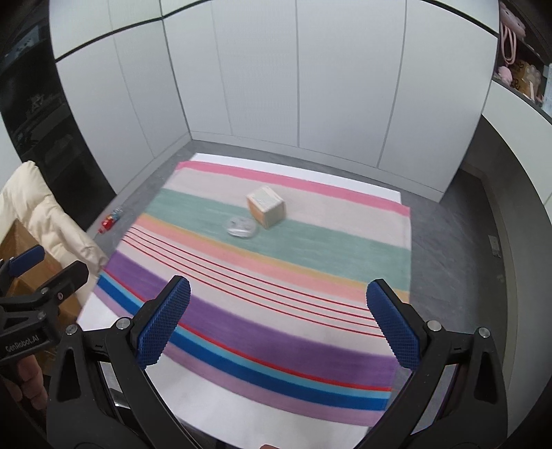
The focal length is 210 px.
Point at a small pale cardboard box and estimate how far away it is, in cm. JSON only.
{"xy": [267, 206], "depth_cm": 34.2}
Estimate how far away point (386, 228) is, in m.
0.36
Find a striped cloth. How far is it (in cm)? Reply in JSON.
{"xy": [276, 325], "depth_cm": 27.1}
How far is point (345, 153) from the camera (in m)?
1.08
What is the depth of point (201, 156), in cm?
54.3
